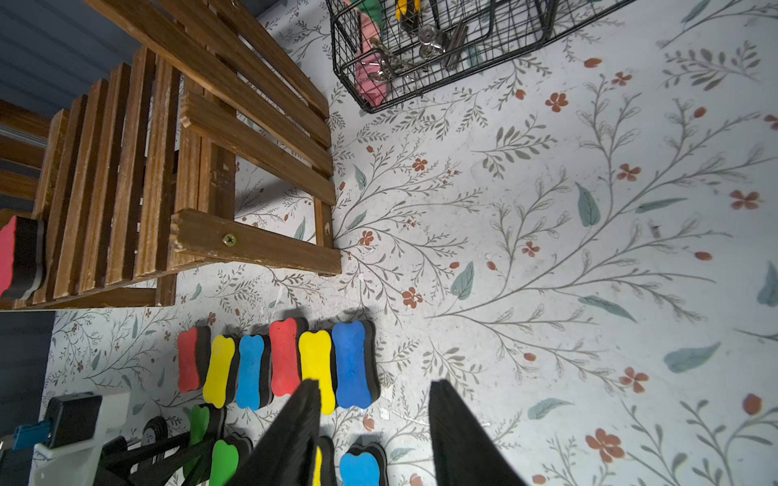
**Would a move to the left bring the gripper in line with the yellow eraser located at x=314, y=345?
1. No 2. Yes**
2

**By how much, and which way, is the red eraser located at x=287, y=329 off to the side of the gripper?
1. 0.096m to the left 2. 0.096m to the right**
1

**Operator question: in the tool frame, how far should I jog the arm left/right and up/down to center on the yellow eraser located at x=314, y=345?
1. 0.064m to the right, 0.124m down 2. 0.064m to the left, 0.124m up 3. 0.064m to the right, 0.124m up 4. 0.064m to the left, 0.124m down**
4

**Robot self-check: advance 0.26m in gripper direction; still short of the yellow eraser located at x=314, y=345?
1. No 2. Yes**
1

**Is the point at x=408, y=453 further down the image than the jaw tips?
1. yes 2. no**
1

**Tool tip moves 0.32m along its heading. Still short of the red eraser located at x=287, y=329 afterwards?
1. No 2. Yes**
1

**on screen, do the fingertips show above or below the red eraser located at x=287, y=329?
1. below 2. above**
1

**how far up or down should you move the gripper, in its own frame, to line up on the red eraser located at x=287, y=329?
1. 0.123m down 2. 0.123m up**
1

